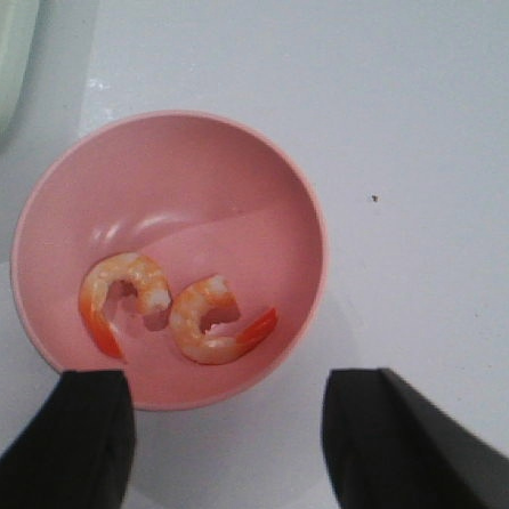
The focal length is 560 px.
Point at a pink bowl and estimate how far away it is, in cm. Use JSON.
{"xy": [188, 188], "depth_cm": 28.4}
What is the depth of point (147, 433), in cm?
26.6
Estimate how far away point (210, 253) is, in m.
0.284
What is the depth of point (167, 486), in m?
0.258
